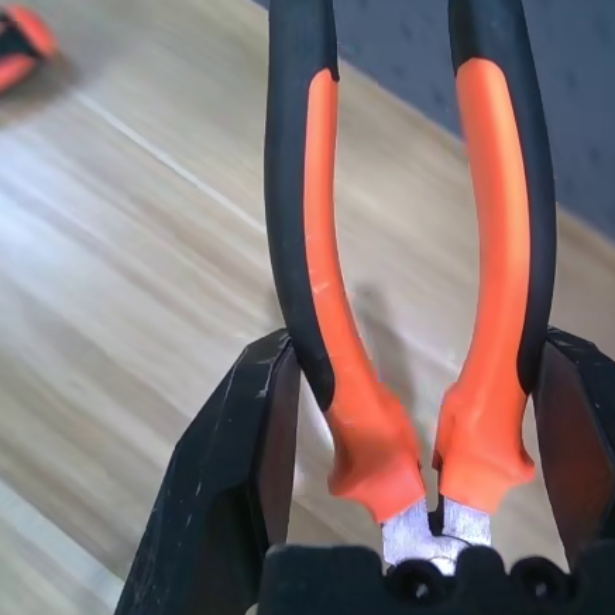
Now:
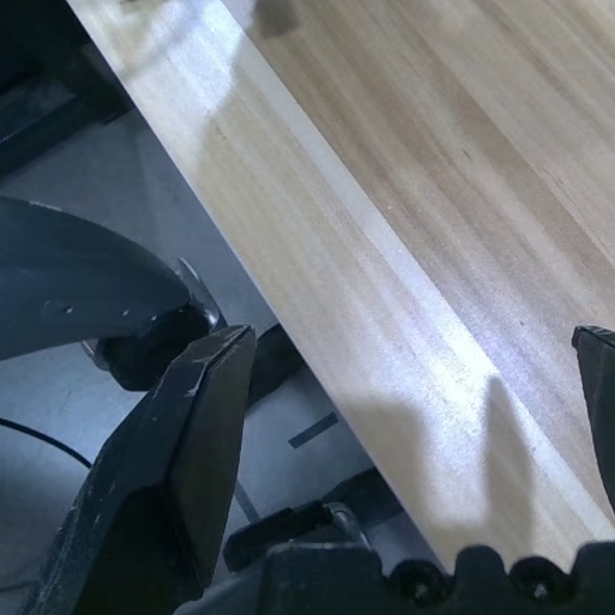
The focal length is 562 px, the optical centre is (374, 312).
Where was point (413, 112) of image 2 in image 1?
[7, 363]
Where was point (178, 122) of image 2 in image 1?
out of view
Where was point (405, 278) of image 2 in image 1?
[23, 542]
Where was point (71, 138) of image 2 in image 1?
out of view
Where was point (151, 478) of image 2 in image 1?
on the gripper
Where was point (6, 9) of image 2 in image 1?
out of view
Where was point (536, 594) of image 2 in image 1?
on the gripper
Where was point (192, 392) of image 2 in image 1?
on the gripper
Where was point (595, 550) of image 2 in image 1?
on the gripper
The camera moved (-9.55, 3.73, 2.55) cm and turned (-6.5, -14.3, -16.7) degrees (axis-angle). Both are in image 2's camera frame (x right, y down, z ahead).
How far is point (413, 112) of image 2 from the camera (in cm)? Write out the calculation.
In image 1: (7, 363)
Lens distortion: small
Without the rotation = (7, 363) rotated by (6.5, 14.3, 16.7) degrees = (189, 221)
Disparity in x = 189 − 413 = -224 px
Pixels from centre = 189 − 374 = -185 px
Depth = (focal length × move right − pixels from centre × move ahead) / disparity = (562 × (-9.55) − (-185) × 2.55) / (-224) = (-5367.1 − (-471.75)) / (-224) = -4895.35 / (-224) = 21.9 cm
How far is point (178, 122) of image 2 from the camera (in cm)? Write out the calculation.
In image 1: out of view, so can't triangulate
Depth ≈ 21.6 cm
